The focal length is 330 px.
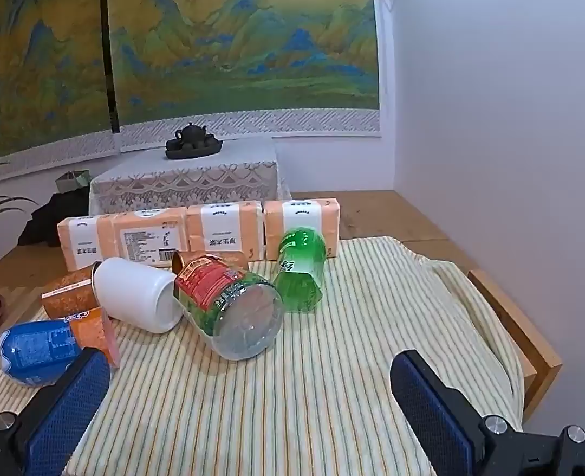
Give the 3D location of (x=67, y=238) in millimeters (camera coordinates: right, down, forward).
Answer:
(-360, -3, 453)

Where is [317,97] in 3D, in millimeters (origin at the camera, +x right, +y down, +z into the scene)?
(152, -756, 1703)

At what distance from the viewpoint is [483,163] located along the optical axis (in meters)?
1.037

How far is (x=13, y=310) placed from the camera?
0.399 metres

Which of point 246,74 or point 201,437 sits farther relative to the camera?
point 246,74

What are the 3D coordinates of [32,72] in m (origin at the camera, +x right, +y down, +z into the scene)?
(-1.522, -1.048, 1.379)

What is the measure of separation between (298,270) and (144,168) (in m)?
1.048

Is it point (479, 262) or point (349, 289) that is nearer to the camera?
point (349, 289)

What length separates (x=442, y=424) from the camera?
0.073 metres

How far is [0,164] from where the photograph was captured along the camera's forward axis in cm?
154.8

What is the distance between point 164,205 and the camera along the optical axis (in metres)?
1.146

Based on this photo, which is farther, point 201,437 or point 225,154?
point 225,154

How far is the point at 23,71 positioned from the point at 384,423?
2.357m

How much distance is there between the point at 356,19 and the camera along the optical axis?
152.6 cm

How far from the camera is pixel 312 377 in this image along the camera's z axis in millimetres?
299

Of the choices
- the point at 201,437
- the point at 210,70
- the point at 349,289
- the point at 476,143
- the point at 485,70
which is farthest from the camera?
the point at 210,70

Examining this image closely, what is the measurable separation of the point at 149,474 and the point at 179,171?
3.428 feet

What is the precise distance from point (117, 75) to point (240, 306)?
1.802m

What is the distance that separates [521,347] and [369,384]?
0.808 ft

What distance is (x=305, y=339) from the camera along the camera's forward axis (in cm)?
34.8

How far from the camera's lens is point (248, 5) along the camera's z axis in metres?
1.449

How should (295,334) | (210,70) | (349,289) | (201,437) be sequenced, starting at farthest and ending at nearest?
(210,70) → (349,289) → (295,334) → (201,437)

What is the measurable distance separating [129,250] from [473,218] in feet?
3.829
